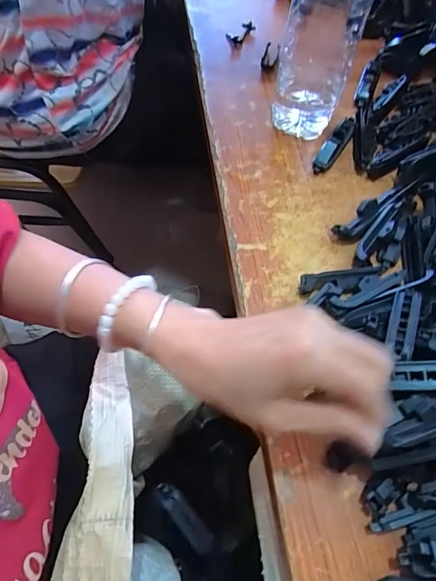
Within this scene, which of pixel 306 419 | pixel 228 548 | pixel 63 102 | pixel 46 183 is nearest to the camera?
pixel 306 419

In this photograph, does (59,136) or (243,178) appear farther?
(59,136)

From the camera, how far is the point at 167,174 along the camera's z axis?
3.247 feet

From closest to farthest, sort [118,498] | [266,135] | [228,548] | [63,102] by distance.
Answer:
1. [118,498]
2. [266,135]
3. [228,548]
4. [63,102]

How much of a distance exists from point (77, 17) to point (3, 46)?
94 millimetres

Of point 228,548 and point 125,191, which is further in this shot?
point 125,191

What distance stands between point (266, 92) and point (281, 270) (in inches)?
9.10

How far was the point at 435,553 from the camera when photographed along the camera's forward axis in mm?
236

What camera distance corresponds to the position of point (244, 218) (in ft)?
1.240

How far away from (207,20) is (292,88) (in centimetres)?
17.6

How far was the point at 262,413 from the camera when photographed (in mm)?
208

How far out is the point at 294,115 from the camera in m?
0.414

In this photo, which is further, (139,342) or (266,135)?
(266,135)

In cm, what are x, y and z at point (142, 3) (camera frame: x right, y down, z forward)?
(-10.7, -40.4, 56.1)

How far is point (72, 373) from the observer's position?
0.421 metres

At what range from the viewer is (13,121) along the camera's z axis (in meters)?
0.531

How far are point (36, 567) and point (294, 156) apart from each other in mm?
406

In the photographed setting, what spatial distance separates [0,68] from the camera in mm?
480

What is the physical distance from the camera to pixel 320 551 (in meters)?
0.259

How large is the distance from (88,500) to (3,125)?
49.4 centimetres

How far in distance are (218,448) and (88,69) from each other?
521 millimetres

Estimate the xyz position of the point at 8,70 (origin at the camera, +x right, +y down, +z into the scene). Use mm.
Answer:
(-255, -268, 485)

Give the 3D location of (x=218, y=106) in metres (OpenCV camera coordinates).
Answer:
(0.000, -0.201, 0.436)
